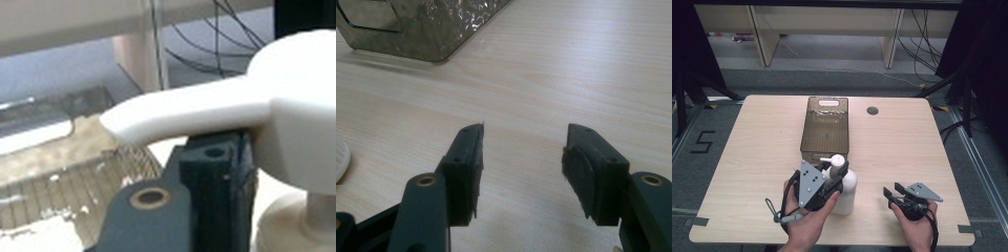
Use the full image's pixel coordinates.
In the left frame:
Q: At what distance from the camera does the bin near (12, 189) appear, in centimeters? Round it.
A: 49 centimeters
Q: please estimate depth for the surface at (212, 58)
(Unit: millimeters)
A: 2016 millimeters
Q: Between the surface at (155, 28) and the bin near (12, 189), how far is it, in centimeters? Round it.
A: 133 centimeters
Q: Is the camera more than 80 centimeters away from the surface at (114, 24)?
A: yes
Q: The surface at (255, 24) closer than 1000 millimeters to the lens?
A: no
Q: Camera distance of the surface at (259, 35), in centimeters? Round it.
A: 193 centimeters
